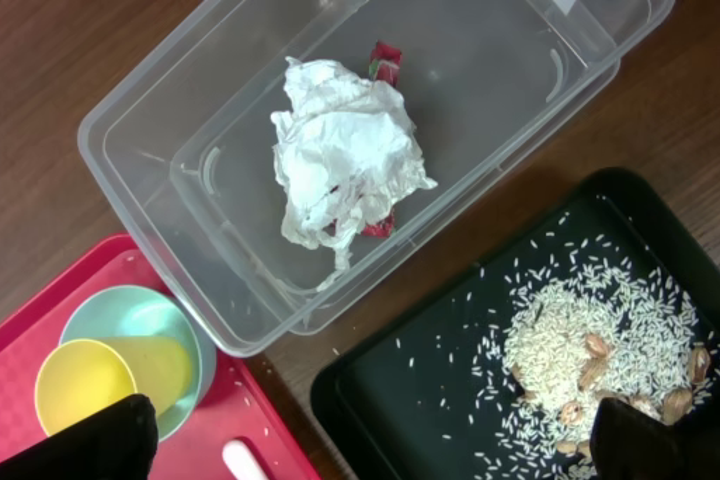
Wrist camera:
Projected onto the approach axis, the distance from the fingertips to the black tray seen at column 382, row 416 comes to 19 centimetres.
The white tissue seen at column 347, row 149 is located 24 centimetres from the end effector's fingertips.
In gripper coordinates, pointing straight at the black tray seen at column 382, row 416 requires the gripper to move down.
